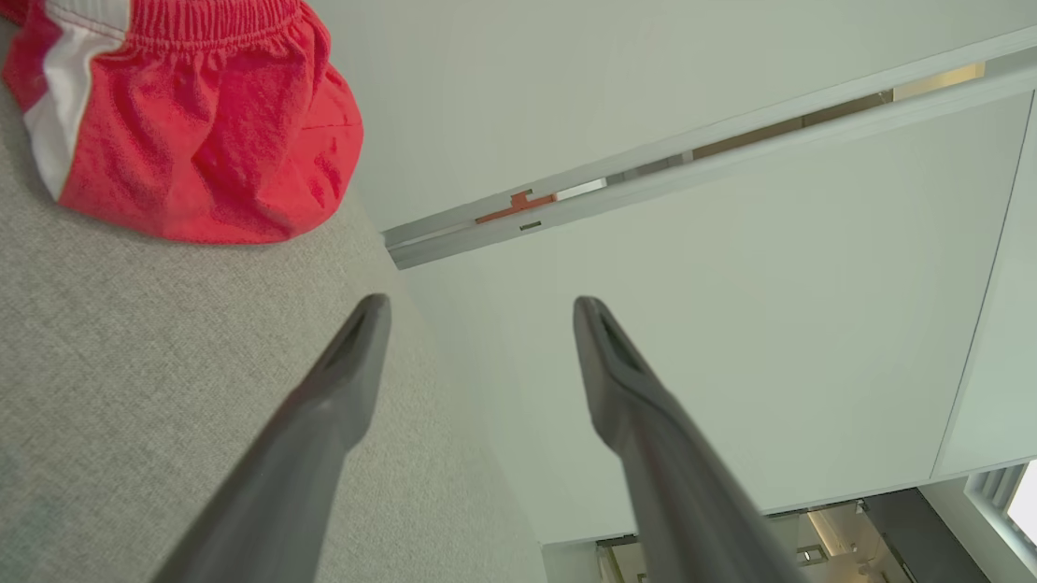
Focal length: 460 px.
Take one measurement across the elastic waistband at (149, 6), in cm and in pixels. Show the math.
True size: about 8.8 cm
Opposite edges: (52, 6), (301, 6)
Apparent size = 301 - 52 = 249 px
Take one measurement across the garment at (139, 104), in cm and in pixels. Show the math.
True size: about 16.9 cm
Opposite edges: (19, 104), (354, 104)
Apparent size = 354 - 19 = 335 px
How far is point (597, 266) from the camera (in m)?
0.774
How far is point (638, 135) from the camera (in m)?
0.670
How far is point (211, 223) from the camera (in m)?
0.211
